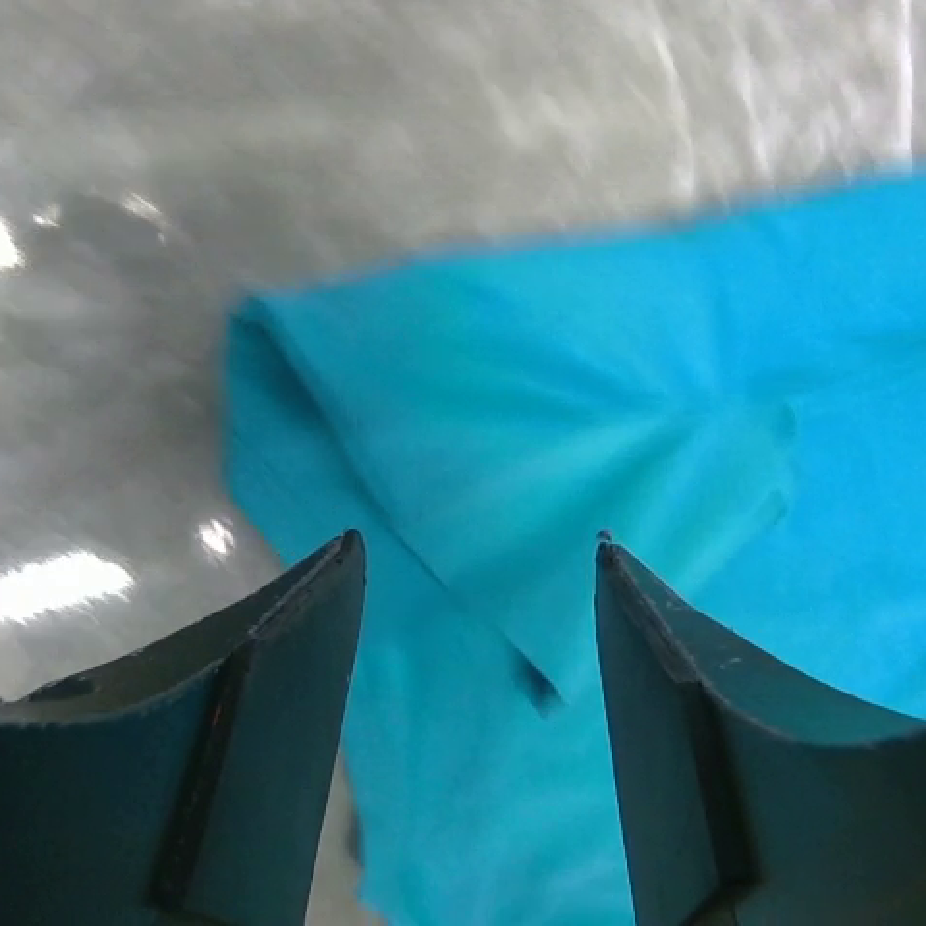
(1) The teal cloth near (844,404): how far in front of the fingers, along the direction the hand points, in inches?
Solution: Approximately 6.3 in.
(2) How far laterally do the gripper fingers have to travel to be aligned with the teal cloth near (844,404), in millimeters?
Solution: 155 mm to the right.
